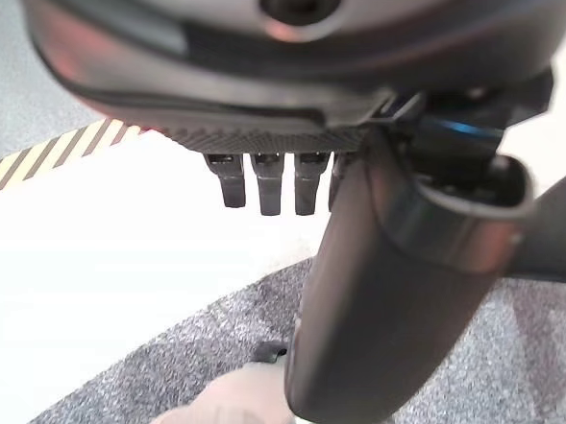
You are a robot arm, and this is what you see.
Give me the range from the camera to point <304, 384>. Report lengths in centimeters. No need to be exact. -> 7 cm
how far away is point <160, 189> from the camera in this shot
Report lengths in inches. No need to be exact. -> 23 in
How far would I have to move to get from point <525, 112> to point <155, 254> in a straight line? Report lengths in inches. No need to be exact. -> 22 in
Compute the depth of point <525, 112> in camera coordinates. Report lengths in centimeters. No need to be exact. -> 5 cm
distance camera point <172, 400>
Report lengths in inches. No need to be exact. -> 17 in
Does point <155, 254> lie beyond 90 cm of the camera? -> no
